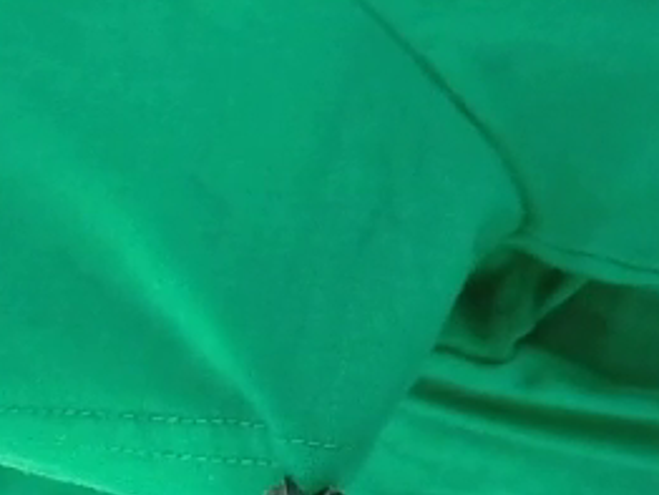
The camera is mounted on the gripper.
Depth estimate for the spot at 335,224, please. Answer in metres. No need to be exact. Tell me briefly. Answer: The spot at 335,224 lies at roughly 0.19 m from the camera.
Give me the range from the camera to the spot at 544,398. Answer in metres. No need to be exact. Tell me briefly. Answer: The distance between the lens and the spot at 544,398 is 0.20 m.
How much distance separates the camera from the spot at 154,232, in metres? No need to be exact. Tell me briefly. Answer: The spot at 154,232 appears at a camera distance of 0.20 m.
Is the camera more than 0.1 m away from the spot at 142,36? Answer: yep
From the camera, how far is the spot at 28,189, in metres? No need to be exact. Tell me briefly. Answer: The estimated depth of the spot at 28,189 from the camera is 0.21 m.
